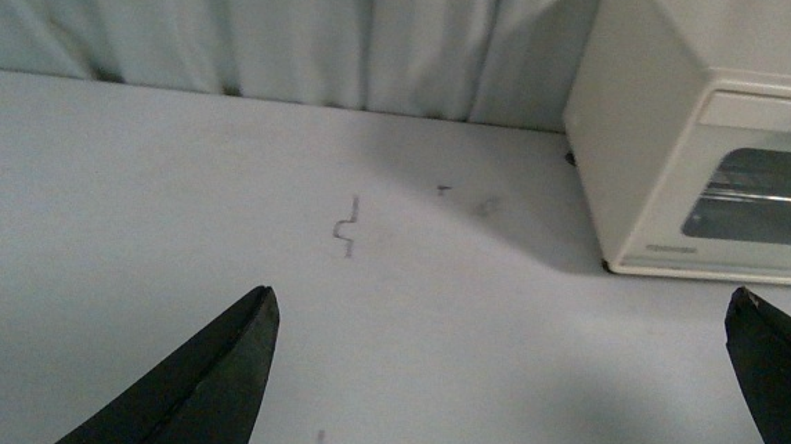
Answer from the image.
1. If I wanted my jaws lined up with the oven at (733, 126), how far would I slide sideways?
The side-to-side move that centers the gripper on the oven at (733, 126) is 6.6 in right.
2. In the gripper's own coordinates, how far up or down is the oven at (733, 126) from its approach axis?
The TCP, moving up or down in the gripper frame to center on the oven at (733, 126), needs to go 2.8 in down.
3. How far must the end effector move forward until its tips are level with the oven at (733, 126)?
Along the gripper's pointing direction, the oven at (733, 126) lies ahead of the fingertips by 8.9 in.
